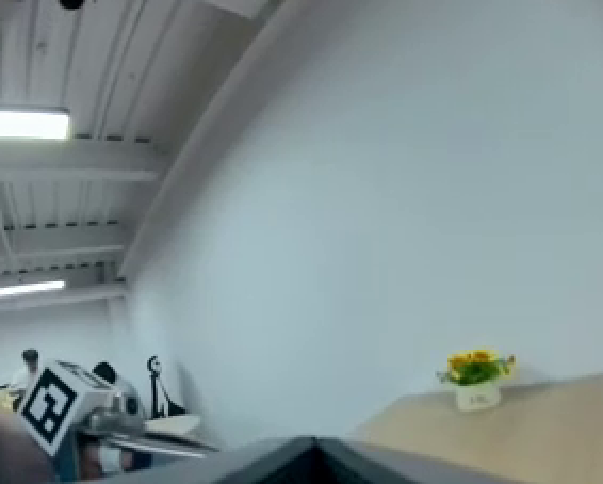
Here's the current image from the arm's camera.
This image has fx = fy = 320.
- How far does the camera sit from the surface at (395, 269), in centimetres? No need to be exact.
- ~106 cm
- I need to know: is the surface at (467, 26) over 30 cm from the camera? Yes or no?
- Yes
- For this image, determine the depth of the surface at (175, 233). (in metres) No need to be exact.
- ~2.32 m
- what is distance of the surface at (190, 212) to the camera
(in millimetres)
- ~2123 mm
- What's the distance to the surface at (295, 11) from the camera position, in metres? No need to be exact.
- ~1.32 m
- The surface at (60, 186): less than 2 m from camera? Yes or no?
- No
